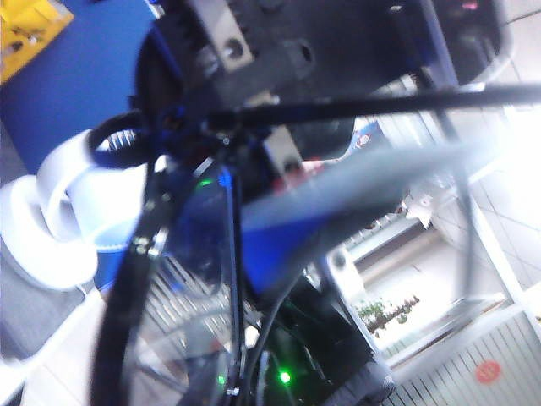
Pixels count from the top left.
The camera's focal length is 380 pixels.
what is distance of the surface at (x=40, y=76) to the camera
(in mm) 715 mm
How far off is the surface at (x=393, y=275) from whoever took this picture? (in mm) 3124 mm
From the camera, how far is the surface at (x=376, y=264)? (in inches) 127.2 in
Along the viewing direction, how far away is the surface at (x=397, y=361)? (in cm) 214.4 cm
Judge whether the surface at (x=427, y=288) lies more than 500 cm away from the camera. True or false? False
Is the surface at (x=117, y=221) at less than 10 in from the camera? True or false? False
